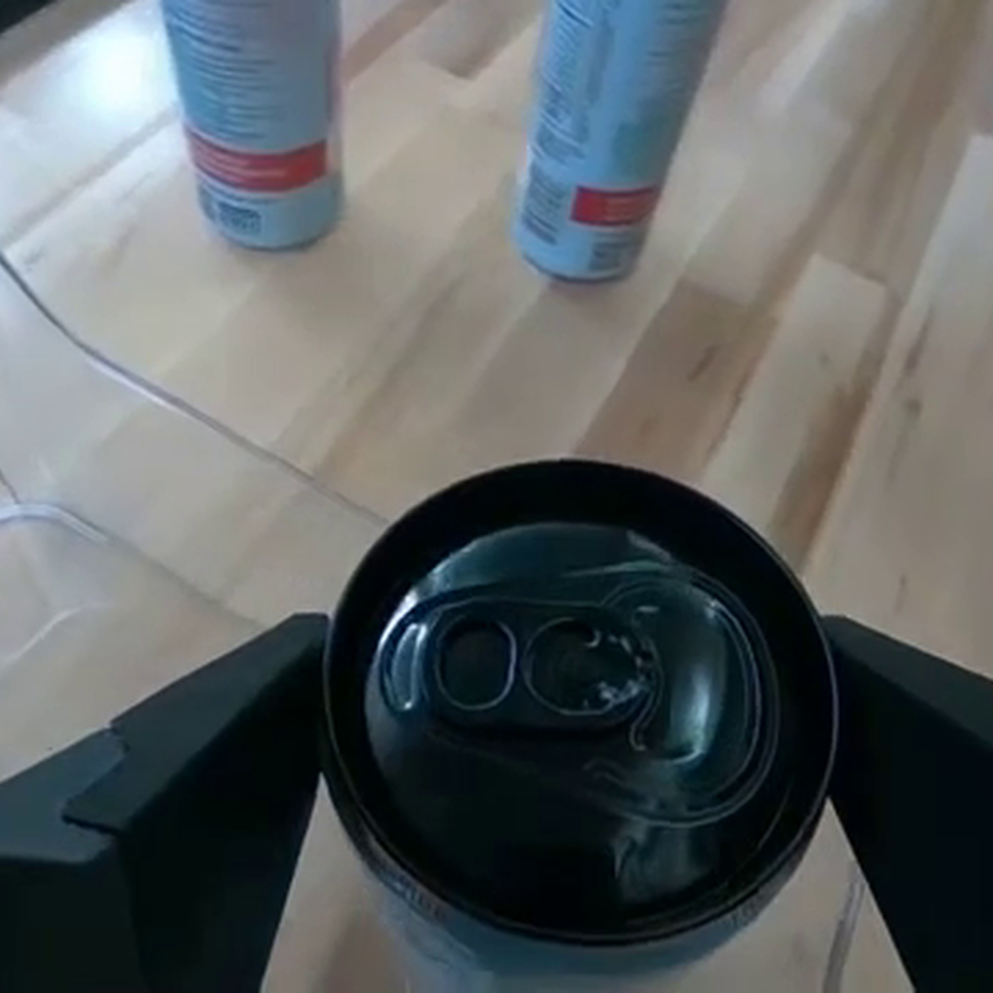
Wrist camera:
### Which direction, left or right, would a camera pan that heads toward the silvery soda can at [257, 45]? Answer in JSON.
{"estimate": "left"}

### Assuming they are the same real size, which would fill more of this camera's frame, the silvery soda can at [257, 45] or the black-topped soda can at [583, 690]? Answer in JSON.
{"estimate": "the black-topped soda can"}

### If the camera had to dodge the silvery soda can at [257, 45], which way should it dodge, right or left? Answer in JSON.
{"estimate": "right"}

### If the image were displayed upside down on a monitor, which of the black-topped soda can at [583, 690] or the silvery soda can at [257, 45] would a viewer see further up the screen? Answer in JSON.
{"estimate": "the black-topped soda can"}

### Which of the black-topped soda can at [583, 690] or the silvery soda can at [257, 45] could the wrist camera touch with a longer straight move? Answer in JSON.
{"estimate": "the silvery soda can"}

